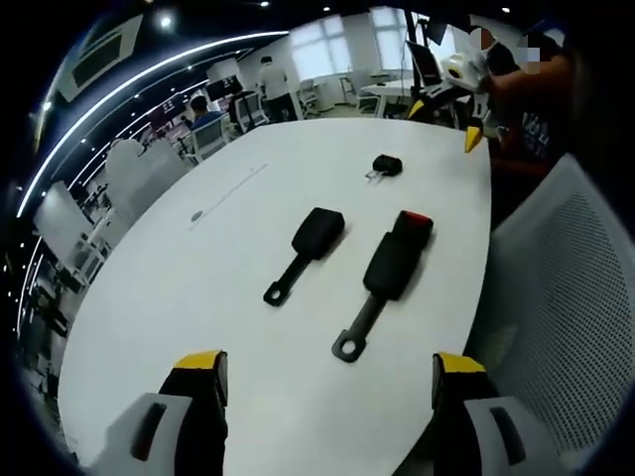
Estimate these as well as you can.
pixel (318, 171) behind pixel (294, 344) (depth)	23 cm
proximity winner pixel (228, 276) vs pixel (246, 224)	pixel (228, 276)
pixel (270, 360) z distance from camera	21 cm
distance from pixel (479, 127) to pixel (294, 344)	44 cm
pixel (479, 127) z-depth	24 cm
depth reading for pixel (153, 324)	27 cm
